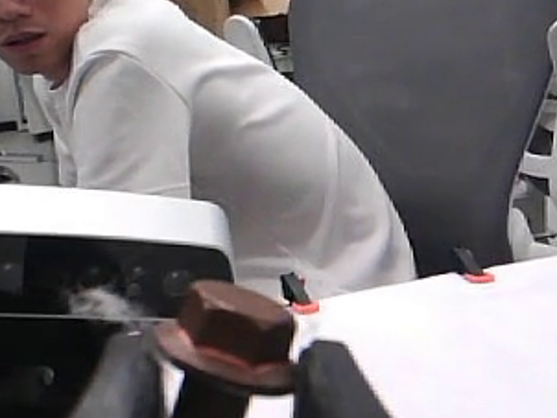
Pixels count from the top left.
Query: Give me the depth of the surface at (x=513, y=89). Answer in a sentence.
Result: The image puts the surface at (x=513, y=89) at a depth of 1126 millimeters.
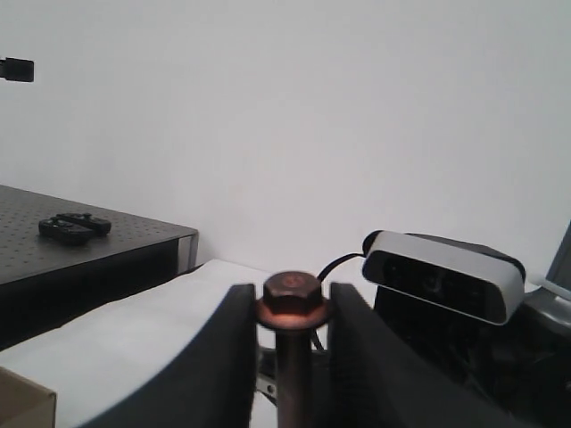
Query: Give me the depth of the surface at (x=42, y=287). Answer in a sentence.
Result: The image puts the surface at (x=42, y=287) at a depth of 575 millimeters.
